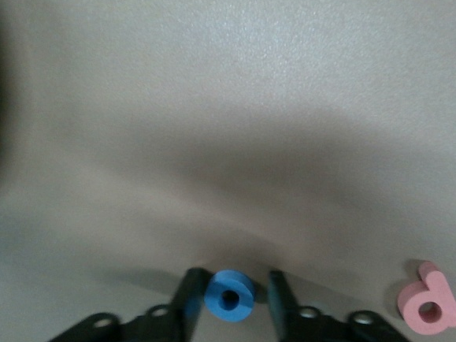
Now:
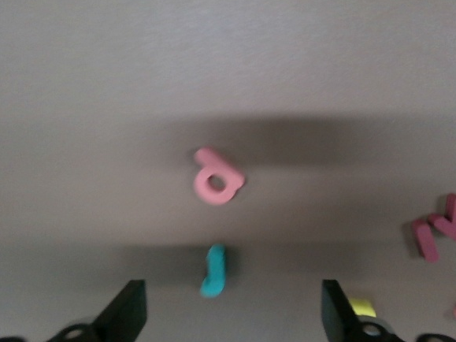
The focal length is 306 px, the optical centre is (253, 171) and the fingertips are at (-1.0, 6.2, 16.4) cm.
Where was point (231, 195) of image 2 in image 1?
[440, 329]
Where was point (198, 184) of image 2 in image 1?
[411, 304]
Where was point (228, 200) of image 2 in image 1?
[432, 333]
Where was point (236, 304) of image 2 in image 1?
out of view
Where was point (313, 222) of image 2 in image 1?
out of view
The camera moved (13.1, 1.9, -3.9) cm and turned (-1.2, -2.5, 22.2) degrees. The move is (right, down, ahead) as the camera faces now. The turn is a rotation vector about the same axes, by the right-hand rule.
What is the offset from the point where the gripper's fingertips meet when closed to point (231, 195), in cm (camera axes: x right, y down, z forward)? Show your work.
In image 1: (440, 329)
Lens distortion: small
With the camera's turn undone = (440, 329) rotated by (1.2, 2.5, -22.2) degrees = (503, 240)
Disparity in x = 503 − 231 = 272 px
Pixels from centre = 503 − 253 = 250 px
Depth = (focal length × move right − pixels from centre × move ahead) ÷ disparity = (306 × 13.1 − 250 × (-3.9)) ÷ 272 = (4008.6 − (-975)) ÷ 272 = 4983.6 ÷ 272 = 18.3 cm
Right of the camera = (x − centre x) × depth ÷ focal length = (231 − 253) × 18.3 ÷ 306 = -1.3 cm
Down from the camera = (y − centre y) × depth ÷ focal length = (195 − 171) × 18.3 ÷ 306 = 1.4 cm
From the fingertips = (right, down, depth) − fingertips = (-1.3, 1.4, 18.3) − (-1.0, 6.2, 16.4) = (-0.3, -4.8, 1.9) cm
Is that point where the fingertips would close? no
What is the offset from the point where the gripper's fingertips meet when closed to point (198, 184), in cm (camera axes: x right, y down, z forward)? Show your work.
In image 1: (411, 304)
Lens distortion: small
With the camera's turn undone = (411, 304) rotated by (1.2, 2.5, -22.2) degrees = (465, 227)
Disparity in x = 465 − 198 = 267 px
Pixels from centre = 465 − 253 = 212 px
Depth = (focal length × move right − pixels from centre × move ahead) ÷ disparity = (306 × 13.1 − 212 × (-3.9)) ÷ 267 = (4008.6 − (-826.8)) ÷ 267 = 4835.4 ÷ 267 = 18.1 cm
Right of the camera = (x − centre x) × depth ÷ focal length = (198 − 253) × 18.1 ÷ 306 = -3.3 cm
Down from the camera = (y − centre y) × depth ÷ focal length = (184 − 171) × 18.1 ÷ 306 = 0.8 cm
From the fingertips = (right, down, depth) − fingertips = (-3.3, 0.8, 18.1) − (-1.0, 6.2, 16.4) = (-2.3, -5.4, 1.7) cm
Is that point where the fingertips would close? no
